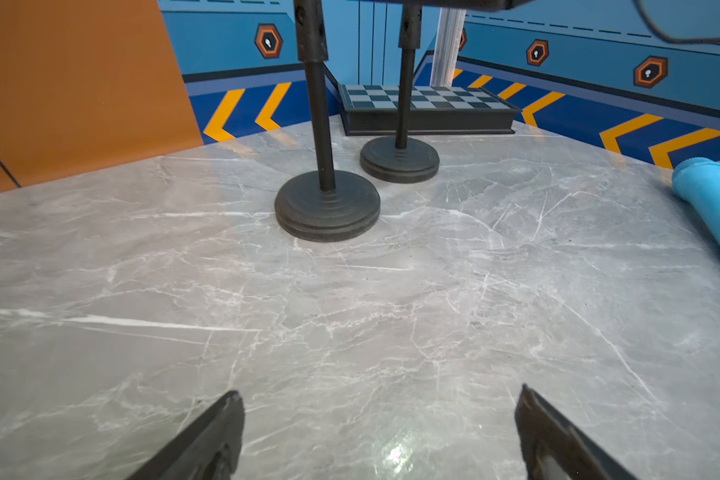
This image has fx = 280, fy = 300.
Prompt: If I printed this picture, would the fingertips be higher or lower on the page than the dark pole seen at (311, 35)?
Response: lower

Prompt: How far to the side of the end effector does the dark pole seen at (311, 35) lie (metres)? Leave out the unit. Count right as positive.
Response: -0.053

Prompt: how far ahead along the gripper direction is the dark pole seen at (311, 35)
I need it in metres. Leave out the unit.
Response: 0.195

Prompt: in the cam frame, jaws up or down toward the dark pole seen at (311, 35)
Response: up

